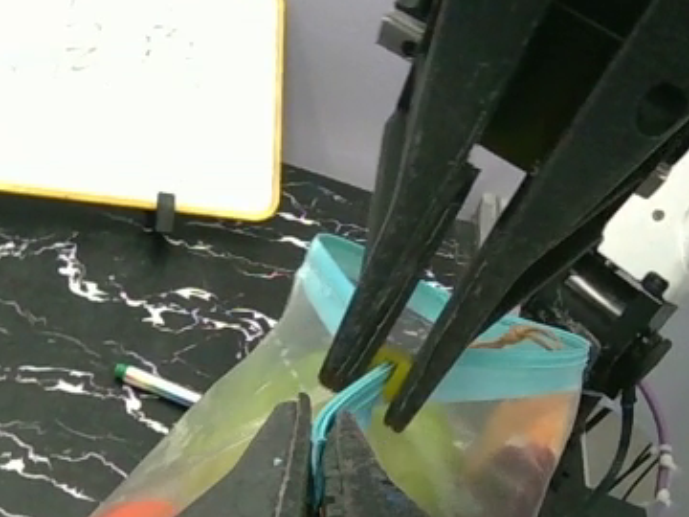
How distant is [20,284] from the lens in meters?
0.550

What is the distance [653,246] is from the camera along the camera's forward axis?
0.479 m

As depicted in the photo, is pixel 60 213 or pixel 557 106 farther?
pixel 60 213

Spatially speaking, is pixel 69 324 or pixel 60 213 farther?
pixel 60 213

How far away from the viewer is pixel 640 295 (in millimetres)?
476

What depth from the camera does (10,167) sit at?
58.6cm

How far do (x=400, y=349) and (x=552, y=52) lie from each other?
0.217ft

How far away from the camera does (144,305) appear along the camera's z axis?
1.866 ft

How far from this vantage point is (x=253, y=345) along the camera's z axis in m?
0.568

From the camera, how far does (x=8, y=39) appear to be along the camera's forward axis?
0.612m

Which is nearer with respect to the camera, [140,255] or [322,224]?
[140,255]

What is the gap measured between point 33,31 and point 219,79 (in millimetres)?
141

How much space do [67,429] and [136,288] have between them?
0.136m

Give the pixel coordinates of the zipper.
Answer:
(488,347)

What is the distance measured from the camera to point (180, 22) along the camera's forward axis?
665mm

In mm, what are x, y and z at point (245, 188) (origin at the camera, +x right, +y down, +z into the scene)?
(-77, -53, 646)

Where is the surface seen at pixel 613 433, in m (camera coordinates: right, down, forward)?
(0.195, 0.128, 0.596)
